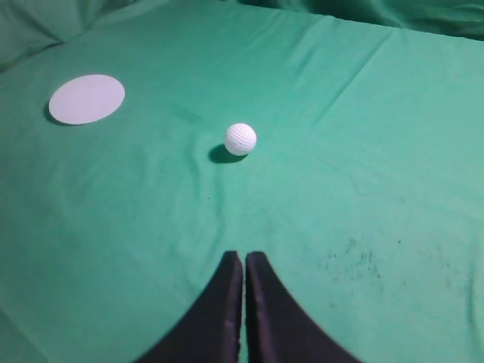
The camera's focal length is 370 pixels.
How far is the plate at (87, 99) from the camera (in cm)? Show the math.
Physical size ≈ 12.2 cm
Edge pixels: (48, 106), (124, 91)
Apparent size = √((124 - 48)² + (106 - 91)²) = 77 px
Distance from the camera = focal length · physical size / apparent size = 370 · 12.2 / 77 = 58.6 cm
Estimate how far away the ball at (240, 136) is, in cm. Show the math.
Physical size ≈ 4.2 cm
Edge pixels: (240, 122), (240, 156)
Apparent size = 156 - 122 = 34 px
Distance from the camera = focal length · physical size / apparent size = 370 · 4.2 / 34 = 45.7 cm
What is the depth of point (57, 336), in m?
0.346
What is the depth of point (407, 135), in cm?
46.2
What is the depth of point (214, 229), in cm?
40.4
